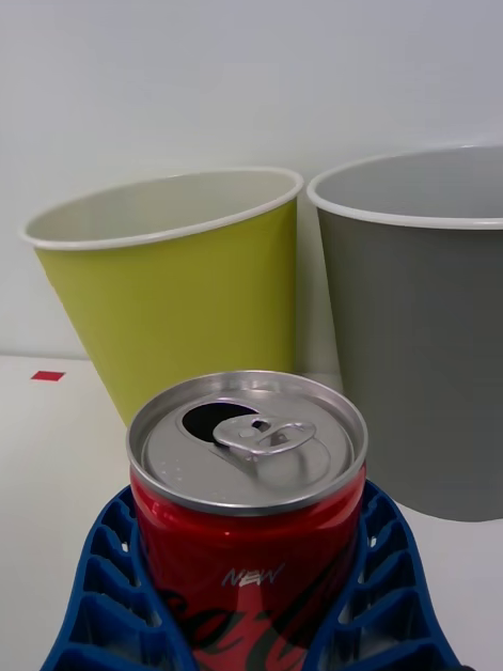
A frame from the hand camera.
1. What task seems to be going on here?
A gripper is holding an opened soda can, probably to drop it into one of the bins.
2. Where along the depth axis is the gray bin @ (422, 347), counting from the camera?
Approximately 0.231 m
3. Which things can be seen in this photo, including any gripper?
Red soda can, yellow-green bin, gray bin, blue gripper fingers, small red mark
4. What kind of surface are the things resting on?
A plain white surface
